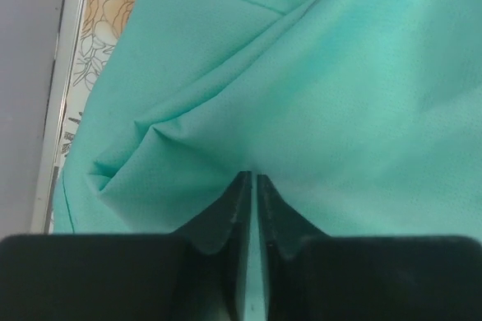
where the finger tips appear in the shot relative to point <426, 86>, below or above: Below
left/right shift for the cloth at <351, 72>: Right 4 cm
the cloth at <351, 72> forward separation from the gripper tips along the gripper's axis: 2 cm
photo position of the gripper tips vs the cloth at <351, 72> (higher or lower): Lower
